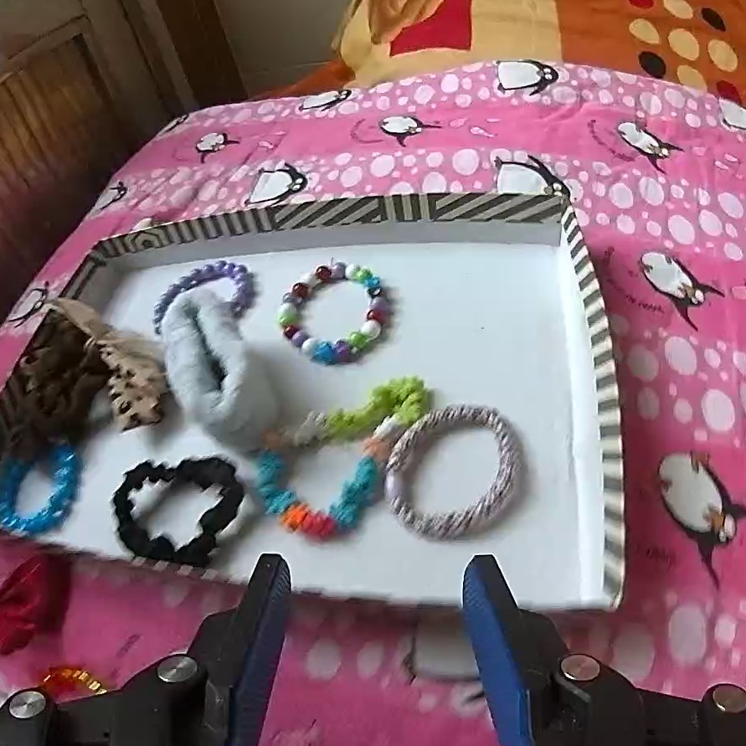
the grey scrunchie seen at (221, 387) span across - 1.6 inches
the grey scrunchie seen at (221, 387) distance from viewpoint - 8.8 inches
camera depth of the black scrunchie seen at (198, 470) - 9.0 inches
